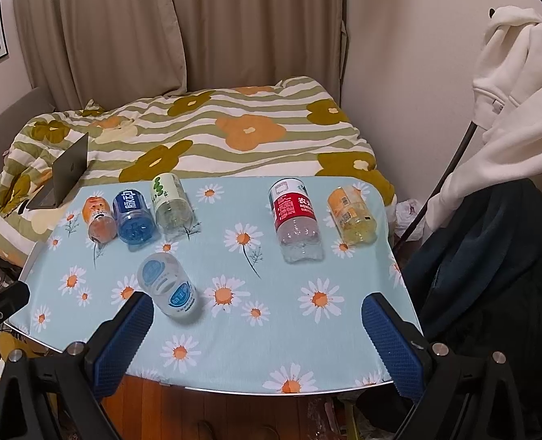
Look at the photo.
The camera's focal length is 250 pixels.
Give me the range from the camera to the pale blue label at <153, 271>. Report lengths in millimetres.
272 mm
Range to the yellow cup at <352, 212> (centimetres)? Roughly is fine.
37 cm
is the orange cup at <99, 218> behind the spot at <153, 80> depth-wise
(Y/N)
N
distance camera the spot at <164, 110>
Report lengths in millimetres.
1201 mm
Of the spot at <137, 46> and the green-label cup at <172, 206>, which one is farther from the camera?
the spot at <137, 46>
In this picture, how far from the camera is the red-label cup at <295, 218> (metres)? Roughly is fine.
0.36 m
